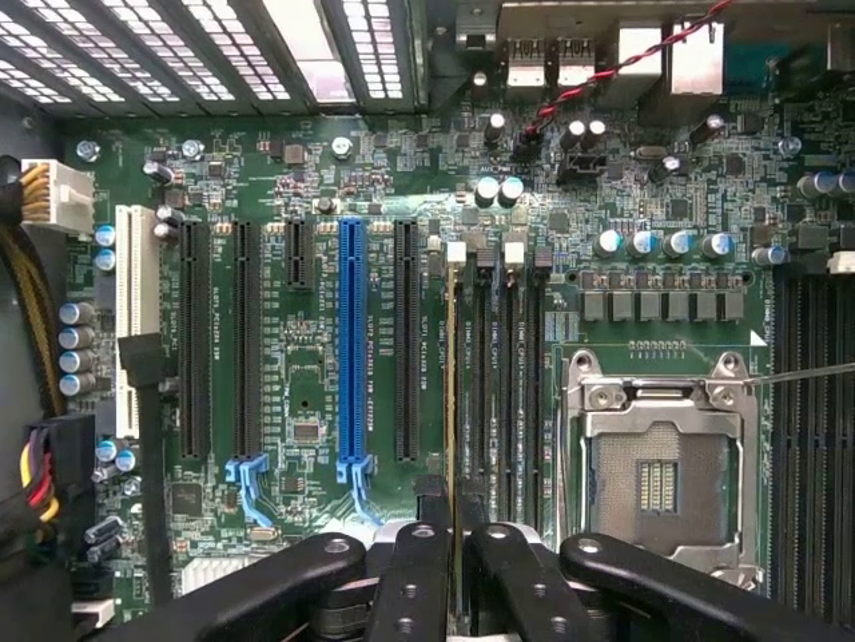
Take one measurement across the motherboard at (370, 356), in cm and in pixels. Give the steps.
True span ≈ 26.8 cm
Endpoints: (92, 369), (774, 339)
Span in the image = √((774 - 92)² + (369 - 339)²) = 683 px
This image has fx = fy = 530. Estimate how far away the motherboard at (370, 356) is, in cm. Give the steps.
Distance = focal length · true span / span in the image = 530 · 26.8 / 683 = 20.8 cm
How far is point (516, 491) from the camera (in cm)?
20.2
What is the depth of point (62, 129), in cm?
20.8
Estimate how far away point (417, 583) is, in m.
0.086
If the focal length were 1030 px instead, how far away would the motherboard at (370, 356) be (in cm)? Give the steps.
Distance = focal length · true span / span in the image = 1030 · 26.8 / 683 = 40.4 cm
